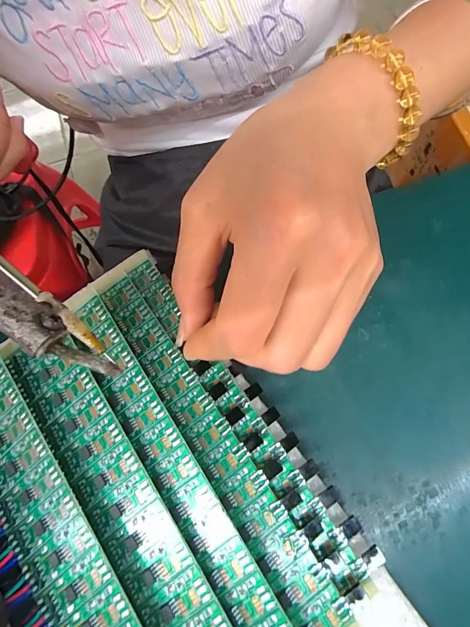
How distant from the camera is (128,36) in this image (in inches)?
6.94

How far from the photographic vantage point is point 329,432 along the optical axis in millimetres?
149

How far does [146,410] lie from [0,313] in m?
0.061

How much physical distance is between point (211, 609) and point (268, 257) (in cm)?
11.7

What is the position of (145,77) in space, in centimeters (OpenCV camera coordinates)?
(-5.2, -13.9, 19.3)

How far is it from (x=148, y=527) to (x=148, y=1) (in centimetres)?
23.4

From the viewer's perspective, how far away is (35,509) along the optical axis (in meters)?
0.132

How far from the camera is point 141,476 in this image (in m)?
0.129

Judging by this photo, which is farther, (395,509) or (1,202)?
(1,202)

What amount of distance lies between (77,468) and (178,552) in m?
0.050

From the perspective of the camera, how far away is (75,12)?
0.171 meters

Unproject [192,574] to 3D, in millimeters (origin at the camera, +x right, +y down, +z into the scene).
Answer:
(-14, 88, 120)

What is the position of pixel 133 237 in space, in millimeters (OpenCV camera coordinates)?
(-103, -79, 347)

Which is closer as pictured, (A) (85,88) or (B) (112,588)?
(B) (112,588)

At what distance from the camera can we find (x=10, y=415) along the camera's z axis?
14.0cm

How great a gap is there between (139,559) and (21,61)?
26.3 cm

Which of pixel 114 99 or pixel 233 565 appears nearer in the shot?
pixel 233 565

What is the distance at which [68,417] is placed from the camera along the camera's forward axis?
14.1 cm

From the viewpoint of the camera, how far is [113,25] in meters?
0.173

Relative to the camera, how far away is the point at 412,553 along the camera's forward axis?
134mm

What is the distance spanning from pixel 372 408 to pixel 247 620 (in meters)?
0.090

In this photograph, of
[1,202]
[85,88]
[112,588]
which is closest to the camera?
[112,588]

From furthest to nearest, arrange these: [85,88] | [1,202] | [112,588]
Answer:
[1,202]
[85,88]
[112,588]
